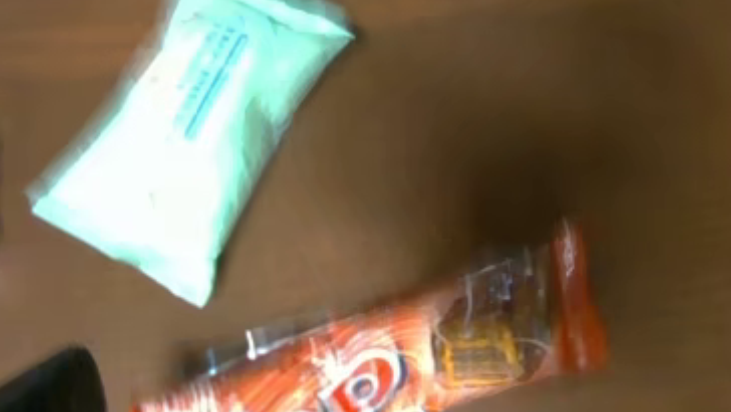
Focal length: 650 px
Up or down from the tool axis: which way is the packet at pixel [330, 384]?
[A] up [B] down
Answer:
B
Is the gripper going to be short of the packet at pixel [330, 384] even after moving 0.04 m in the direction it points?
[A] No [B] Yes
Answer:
B
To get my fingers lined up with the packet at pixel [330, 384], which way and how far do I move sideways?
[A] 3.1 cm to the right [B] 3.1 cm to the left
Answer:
B
